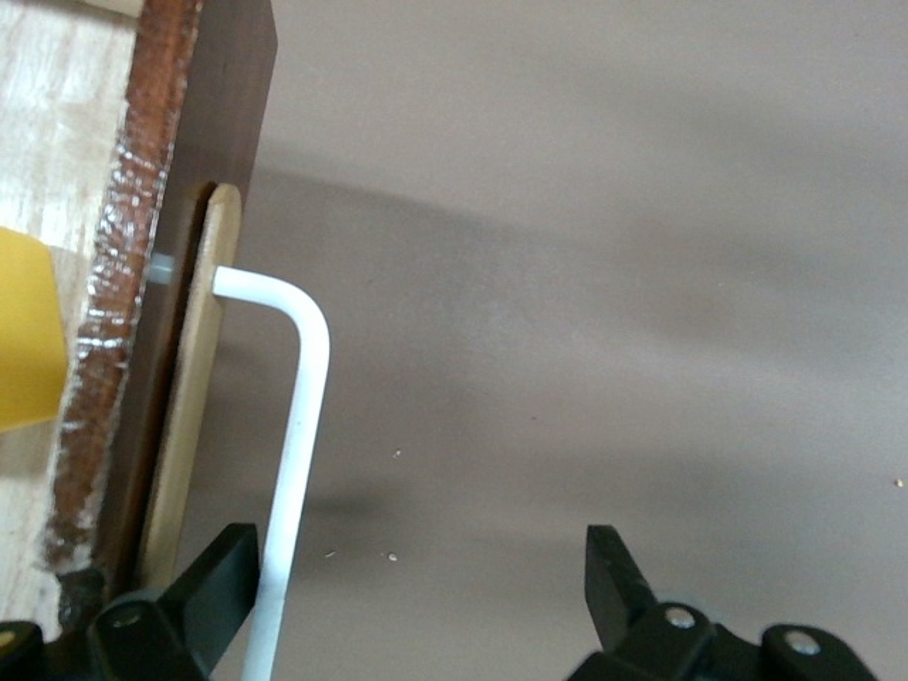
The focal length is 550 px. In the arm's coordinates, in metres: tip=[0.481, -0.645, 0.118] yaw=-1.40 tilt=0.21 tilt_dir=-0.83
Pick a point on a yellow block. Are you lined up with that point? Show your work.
Yellow block: pixel (33, 348)
Where the gripper would land: (396, 472)
Gap right in the picture ~ -0.116 m
Gap up in the picture ~ 0.064 m
Picture right, in the arm's axes = (cos(yaw), sin(yaw)) = (cos(-1.40), sin(-1.40)) = (0.170, -0.985)
Picture up, in the arm's axes = (-sin(yaw), cos(yaw)) = (0.985, 0.170)
Move = gap right * picture right + gap up * picture up = -0.116 * (0.170, -0.985) + 0.064 * (0.985, 0.170) = (0.043, 0.125) m
New position = tip + move = (0.481, -0.645) + (0.043, 0.125) = (0.524, -0.520) m
Distance to move = sqrt(0.043**2 + 0.125**2) = 0.132 m
Lined up (within 0.02 m)? 0.132 >= 0.02, so no
